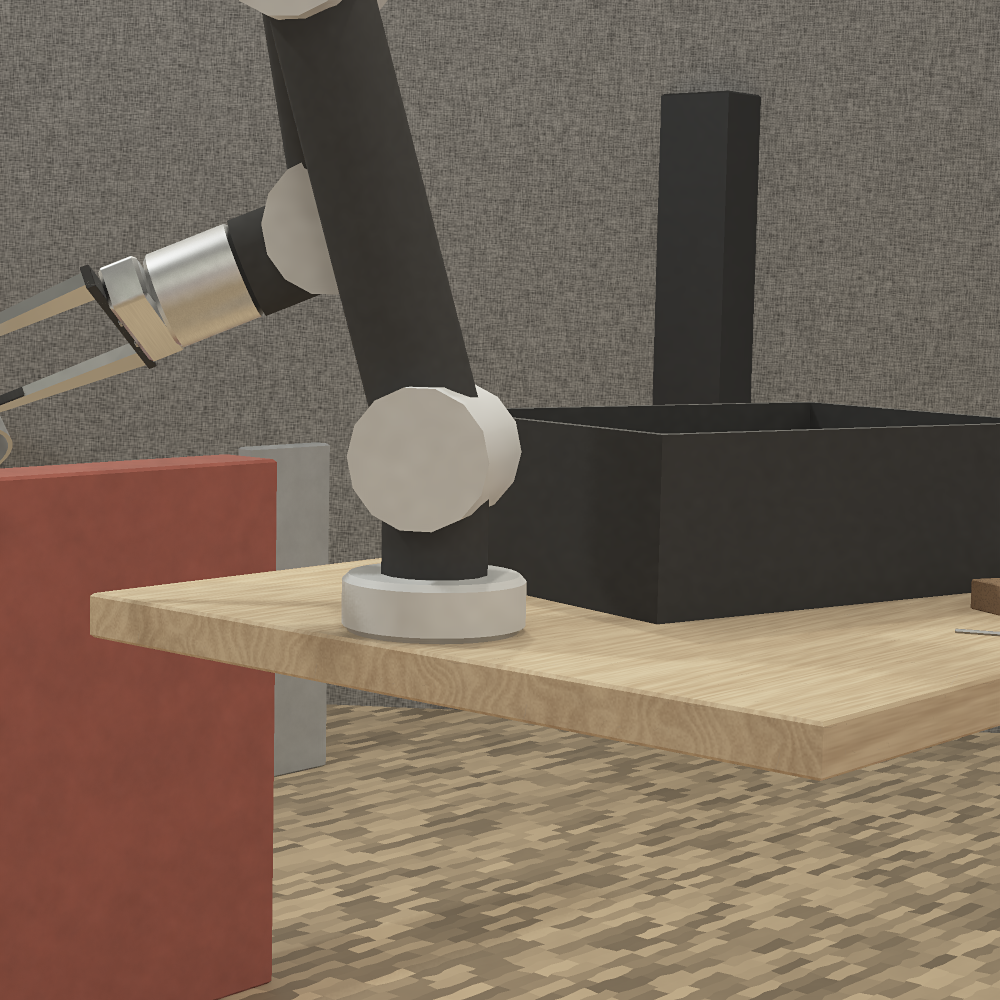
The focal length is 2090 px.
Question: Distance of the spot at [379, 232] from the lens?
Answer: 1.23 meters.

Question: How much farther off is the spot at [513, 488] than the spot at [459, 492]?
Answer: 0.22 meters.

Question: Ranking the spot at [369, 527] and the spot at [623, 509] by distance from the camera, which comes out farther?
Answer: The spot at [369, 527].

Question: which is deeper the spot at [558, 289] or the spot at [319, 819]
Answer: The spot at [558, 289].

